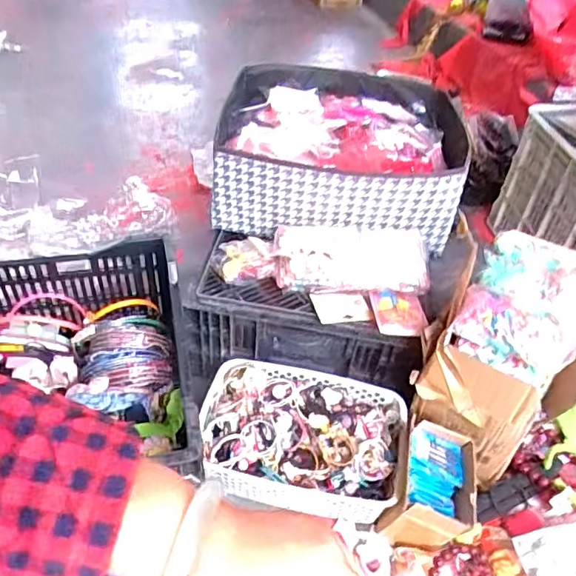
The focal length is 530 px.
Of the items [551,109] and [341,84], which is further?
[551,109]

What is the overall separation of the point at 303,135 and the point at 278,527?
2.244 feet

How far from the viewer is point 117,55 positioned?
2.152m

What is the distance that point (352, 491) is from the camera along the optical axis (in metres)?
0.715

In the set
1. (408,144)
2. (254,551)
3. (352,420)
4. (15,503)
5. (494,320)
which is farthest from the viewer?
(408,144)

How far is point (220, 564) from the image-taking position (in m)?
0.262

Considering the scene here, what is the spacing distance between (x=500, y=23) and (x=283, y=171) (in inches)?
53.66

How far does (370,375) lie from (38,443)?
670 millimetres

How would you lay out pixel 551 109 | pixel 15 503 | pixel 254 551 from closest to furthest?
pixel 15 503 < pixel 254 551 < pixel 551 109

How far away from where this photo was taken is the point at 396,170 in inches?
31.90

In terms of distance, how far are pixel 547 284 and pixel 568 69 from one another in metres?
0.969

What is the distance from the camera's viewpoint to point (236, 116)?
0.941 metres

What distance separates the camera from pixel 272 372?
2.790 feet

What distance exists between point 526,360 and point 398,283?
21.9cm

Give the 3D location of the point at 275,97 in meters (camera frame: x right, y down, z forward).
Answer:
(-0.023, -0.338, 0.932)

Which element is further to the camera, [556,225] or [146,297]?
[556,225]

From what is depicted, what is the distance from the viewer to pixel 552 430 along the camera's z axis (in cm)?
87.8

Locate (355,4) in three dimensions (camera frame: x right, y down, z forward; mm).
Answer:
(319, -1339, 2477)

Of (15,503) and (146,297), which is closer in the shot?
(15,503)

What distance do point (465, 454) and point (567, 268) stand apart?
1.072ft

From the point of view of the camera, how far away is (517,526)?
29.80 inches

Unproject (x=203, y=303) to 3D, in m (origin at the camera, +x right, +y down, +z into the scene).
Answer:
(-0.133, 0.025, 0.824)

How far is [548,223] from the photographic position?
43.34 inches
